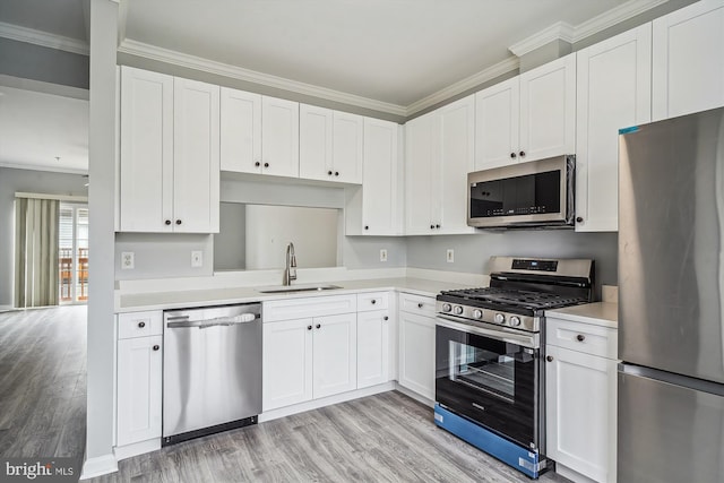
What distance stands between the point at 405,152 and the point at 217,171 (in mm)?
1695

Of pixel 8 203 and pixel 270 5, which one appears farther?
pixel 8 203

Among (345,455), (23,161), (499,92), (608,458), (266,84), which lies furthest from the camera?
(23,161)

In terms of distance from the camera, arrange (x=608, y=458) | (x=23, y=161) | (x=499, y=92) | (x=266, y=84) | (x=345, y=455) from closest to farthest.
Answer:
(x=608, y=458) < (x=345, y=455) < (x=499, y=92) < (x=266, y=84) < (x=23, y=161)

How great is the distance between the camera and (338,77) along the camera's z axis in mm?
3428

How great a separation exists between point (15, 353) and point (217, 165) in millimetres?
3670

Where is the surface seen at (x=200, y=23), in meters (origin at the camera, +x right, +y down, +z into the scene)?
(-1.03, -1.40, 2.58)

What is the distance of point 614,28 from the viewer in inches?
98.7

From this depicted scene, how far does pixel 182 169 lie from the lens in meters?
2.72

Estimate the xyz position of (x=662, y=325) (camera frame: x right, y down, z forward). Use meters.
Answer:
(1.19, 0.33, 1.60)

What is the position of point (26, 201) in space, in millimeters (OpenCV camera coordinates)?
(-6043, -713, 7270)

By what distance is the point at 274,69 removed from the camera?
10.8 feet

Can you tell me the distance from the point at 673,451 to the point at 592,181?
1338 mm

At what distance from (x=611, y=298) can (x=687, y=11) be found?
4.92ft

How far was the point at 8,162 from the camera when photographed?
7062 millimetres

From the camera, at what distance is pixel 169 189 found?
2.67 meters

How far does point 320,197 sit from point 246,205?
685 mm

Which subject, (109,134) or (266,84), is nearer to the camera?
(109,134)

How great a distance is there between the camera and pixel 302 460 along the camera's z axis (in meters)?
2.29

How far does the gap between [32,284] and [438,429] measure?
7.98 m

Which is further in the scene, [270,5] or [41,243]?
[41,243]

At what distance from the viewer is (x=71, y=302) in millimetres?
7785

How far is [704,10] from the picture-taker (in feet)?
5.96
